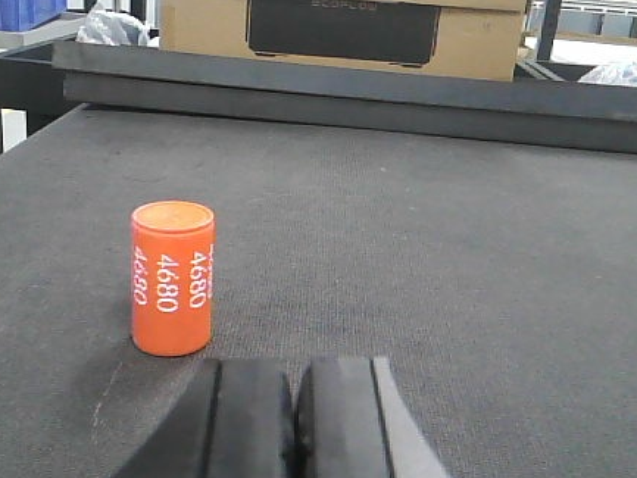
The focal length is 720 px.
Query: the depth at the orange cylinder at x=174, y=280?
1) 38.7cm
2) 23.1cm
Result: 1
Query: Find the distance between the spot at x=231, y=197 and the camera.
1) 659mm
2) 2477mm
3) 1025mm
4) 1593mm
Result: 1
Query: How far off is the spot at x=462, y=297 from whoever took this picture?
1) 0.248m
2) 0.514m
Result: 2
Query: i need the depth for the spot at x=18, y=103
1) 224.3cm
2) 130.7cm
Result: 2
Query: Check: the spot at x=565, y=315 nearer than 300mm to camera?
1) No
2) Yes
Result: 1
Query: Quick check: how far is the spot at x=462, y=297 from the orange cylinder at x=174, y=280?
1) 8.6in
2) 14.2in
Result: 1
